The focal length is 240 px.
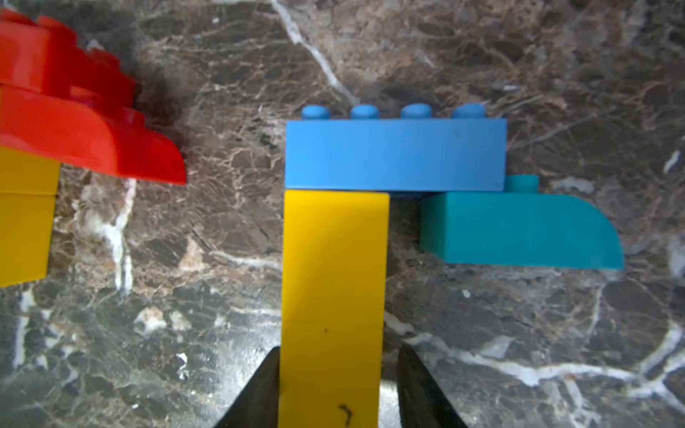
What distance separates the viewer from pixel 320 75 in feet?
0.336

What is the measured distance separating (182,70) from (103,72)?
2.8cm

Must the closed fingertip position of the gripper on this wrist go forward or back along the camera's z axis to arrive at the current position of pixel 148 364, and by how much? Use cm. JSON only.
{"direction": "forward", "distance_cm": 2.0}

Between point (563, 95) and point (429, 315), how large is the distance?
0.098m

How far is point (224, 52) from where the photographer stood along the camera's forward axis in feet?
0.346

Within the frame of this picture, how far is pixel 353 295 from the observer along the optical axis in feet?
0.244

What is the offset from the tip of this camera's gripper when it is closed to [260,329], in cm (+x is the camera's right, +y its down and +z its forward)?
(-3.6, -0.4, 1.4)

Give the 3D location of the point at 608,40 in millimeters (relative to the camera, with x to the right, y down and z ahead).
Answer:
(103, -64, 92)

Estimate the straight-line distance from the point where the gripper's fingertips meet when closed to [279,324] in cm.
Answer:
3.1

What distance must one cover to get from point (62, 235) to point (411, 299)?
16.8cm

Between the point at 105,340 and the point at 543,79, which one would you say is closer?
the point at 543,79

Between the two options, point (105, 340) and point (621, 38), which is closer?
point (621, 38)

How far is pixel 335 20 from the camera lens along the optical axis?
101mm

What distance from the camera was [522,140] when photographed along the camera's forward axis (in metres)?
0.096

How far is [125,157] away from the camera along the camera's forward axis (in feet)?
0.266

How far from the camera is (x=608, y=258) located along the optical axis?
6.6 cm

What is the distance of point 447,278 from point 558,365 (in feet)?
0.183

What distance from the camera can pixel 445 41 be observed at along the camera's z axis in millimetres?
97

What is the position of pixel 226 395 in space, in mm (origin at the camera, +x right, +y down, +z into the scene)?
(-53, 76, 112)

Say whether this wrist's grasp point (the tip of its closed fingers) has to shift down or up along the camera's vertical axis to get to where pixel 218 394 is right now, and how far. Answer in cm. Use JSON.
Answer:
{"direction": "down", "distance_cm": 2.6}

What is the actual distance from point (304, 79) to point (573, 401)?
0.552 feet

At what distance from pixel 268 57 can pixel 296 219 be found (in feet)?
0.243

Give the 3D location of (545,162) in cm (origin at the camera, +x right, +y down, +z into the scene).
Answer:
(8.2, -2.1, 9.6)

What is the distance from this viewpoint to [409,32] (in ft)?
0.323
